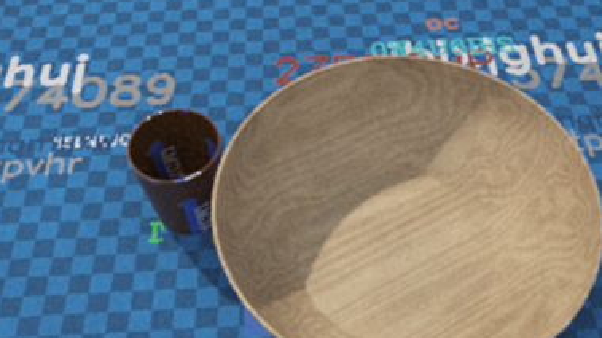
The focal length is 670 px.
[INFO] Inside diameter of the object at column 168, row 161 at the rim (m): 0.050
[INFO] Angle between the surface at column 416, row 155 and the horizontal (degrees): 41
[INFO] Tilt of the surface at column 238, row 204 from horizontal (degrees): 62
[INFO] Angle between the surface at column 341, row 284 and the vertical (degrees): 90
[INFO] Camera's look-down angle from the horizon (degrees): 54
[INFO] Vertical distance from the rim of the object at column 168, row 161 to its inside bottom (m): 0.056
